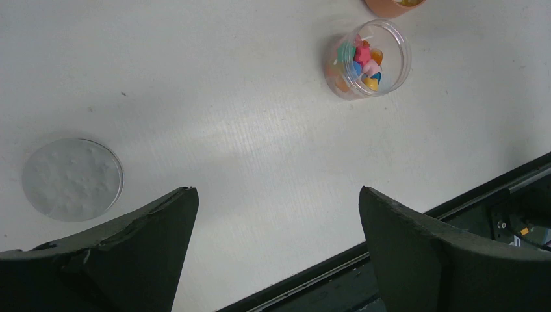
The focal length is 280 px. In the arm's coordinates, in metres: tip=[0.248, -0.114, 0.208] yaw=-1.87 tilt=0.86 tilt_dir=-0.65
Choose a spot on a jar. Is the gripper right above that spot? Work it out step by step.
Jar: pixel (375, 35)
Where the gripper would land: (218, 161)
Error right in the image ≈ 0.182 m
Error up in the image ≈ 0.152 m
Image right, in the arm's axes = (cos(yaw), sin(yaw)) = (cos(-1.87), sin(-1.87)) = (-0.295, -0.956)
Image up, in the arm's axes = (-sin(yaw), cos(yaw)) = (0.956, -0.295)
Move = error right · image right + error up · image up = 0.182 · (-0.295, -0.956) + 0.152 · (0.956, -0.295) = (0.092, -0.219) m
Goal = tip + move = (0.248, -0.114) + (0.092, -0.219) = (0.340, -0.333) m
Length of the move = √(0.092² + (-0.219)²) = 0.238 m
Lined up (within 0.02 m)? 0.238 ≥ 0.02, so no
